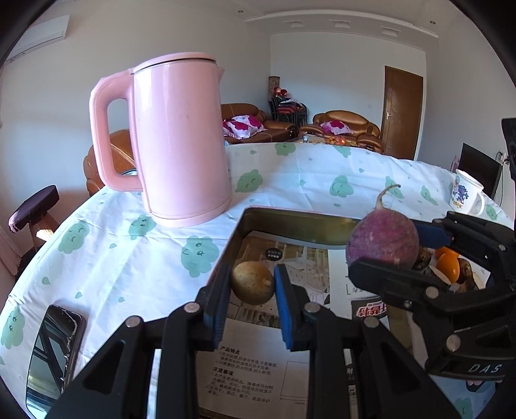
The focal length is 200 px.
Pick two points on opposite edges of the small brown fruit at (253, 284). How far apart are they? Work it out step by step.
True size ≈ 2.6 cm
Endpoints: (253, 260), (253, 305)
Size in pixels = 305 - 260 = 45 px
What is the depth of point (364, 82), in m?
2.811
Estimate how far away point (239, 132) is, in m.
2.418
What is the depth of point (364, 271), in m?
0.088
